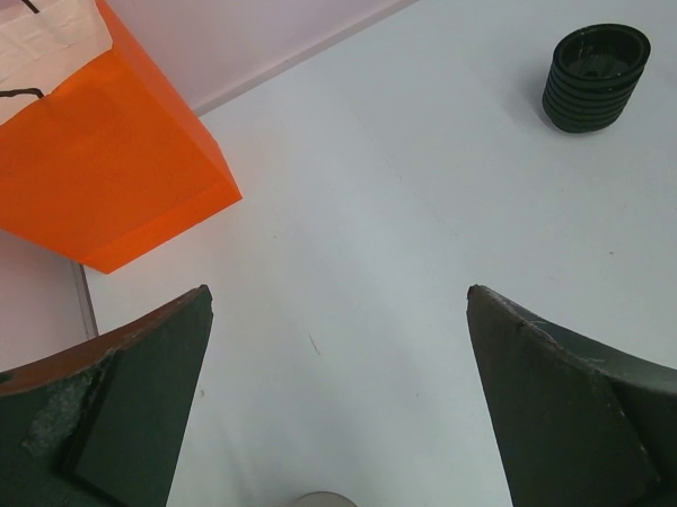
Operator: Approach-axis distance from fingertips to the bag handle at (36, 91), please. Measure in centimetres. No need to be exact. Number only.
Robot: 22
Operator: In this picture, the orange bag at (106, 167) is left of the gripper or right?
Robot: left
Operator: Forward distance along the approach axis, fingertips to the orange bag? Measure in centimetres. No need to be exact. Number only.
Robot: 25
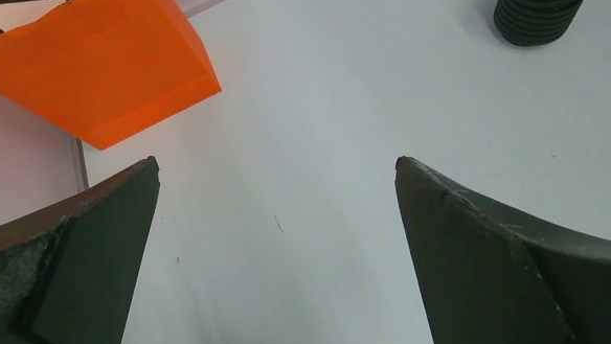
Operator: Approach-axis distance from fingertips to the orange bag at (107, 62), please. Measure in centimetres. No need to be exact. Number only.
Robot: 27
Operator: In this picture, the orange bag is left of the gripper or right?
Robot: left
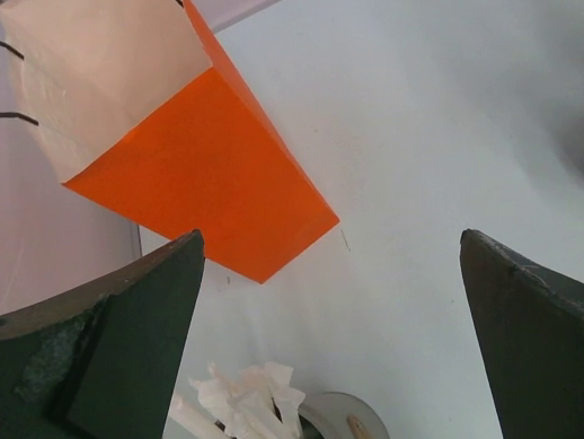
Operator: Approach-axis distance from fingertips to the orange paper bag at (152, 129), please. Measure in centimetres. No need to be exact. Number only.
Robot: 10
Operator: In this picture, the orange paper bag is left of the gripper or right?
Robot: left
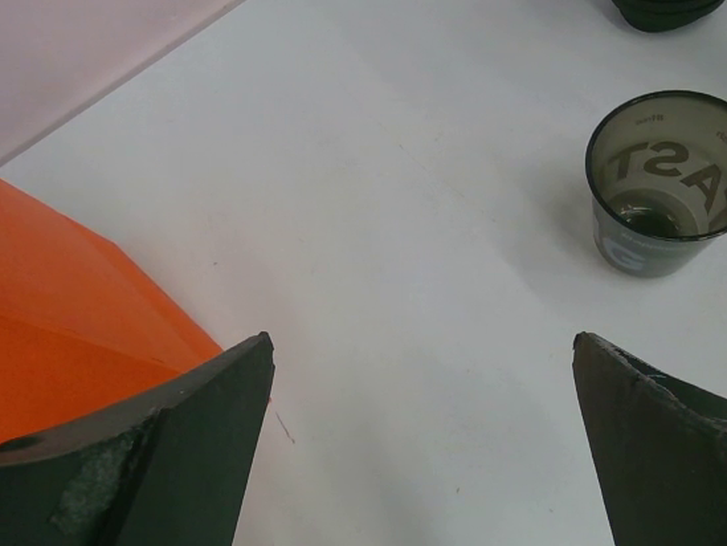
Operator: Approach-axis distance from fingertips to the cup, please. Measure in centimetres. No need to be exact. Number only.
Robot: 17
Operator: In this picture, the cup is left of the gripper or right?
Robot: right
